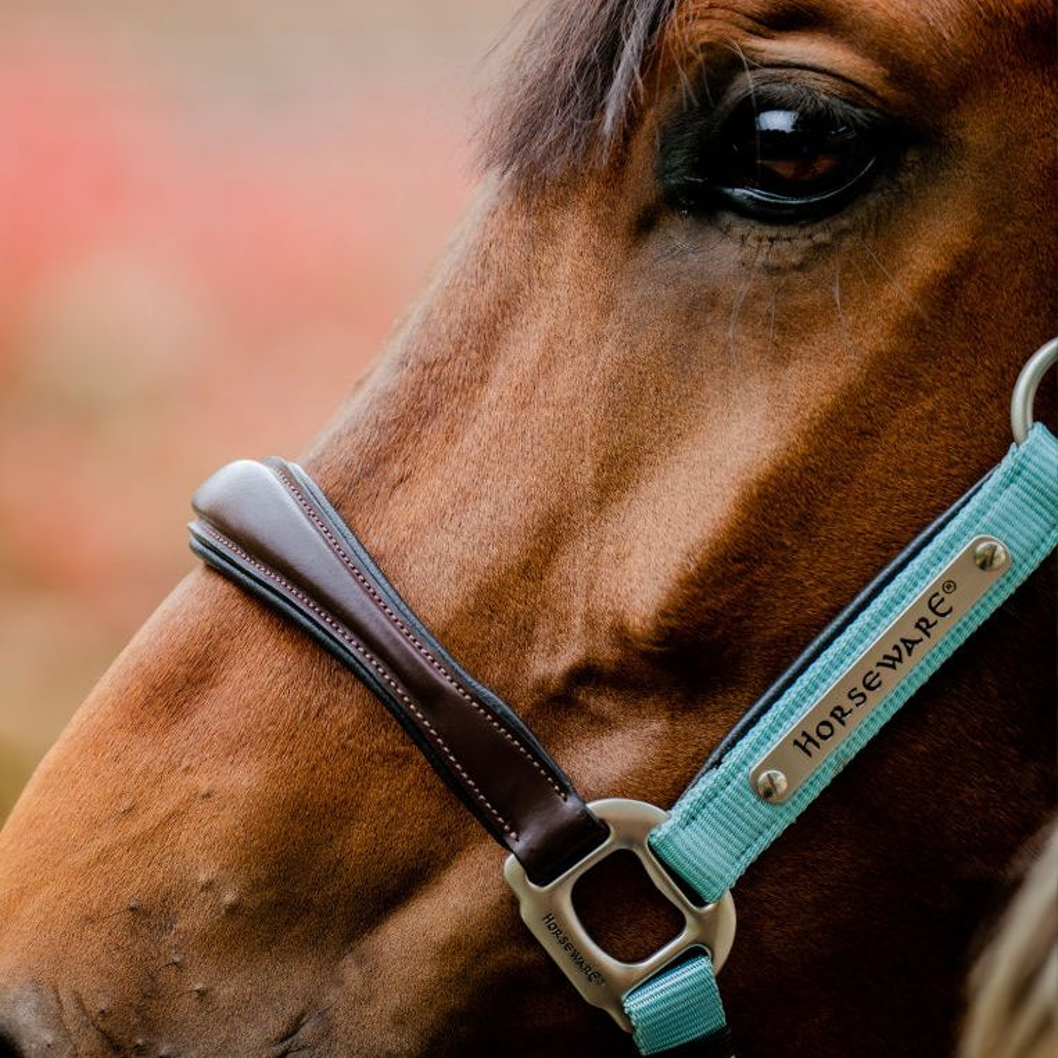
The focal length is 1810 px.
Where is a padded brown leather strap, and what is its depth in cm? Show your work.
Location: (390, 655)
Opposite edges: (219, 472), (581, 854)
Size in pixels = √((581 - 219)² + (854 - 472)²) = 526 px
True size ≈ 14.3 cm
Distance = focal length · true size / size in pixels = 1810 · 14.3 / 526 = 49.2 cm
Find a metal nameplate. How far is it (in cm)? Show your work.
Location: (879, 670)
Opposite edges: (757, 795), (1001, 542)
Size in pixels = √((1001 - 757)² + (795 - 542)²) = 351 px
True size ≈ 9.1 cm
Distance = focal length · true size / size in pixels = 1810 · 9.1 / 351 = 46.9 cm
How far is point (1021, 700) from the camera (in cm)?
48.2
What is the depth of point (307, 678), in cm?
49.8
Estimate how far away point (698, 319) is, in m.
0.485
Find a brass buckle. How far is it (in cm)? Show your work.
Location: (578, 942)
Opposite edges: (517, 897), (734, 931)
Size in pixels = √((734 - 517)² + (931 - 897)²) = 220 px
True size ≈ 5.9 cm
Distance = focal length · true size / size in pixels = 1810 · 5.9 / 220 = 48.5 cm
